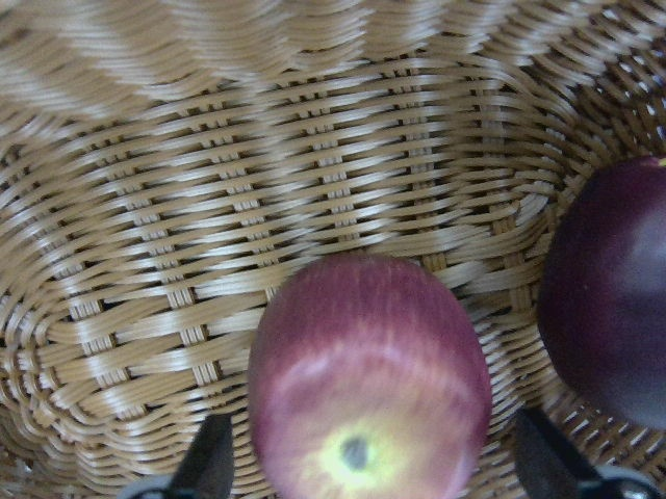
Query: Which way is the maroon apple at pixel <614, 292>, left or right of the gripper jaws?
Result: right
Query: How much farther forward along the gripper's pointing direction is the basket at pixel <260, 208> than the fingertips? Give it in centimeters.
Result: 1.6 cm
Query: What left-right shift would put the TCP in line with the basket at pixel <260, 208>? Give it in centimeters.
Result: left by 3.8 cm
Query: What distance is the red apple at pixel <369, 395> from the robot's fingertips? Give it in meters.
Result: 0.040 m
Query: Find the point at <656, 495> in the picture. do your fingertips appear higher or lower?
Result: higher
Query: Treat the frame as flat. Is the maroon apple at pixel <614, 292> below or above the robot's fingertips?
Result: above
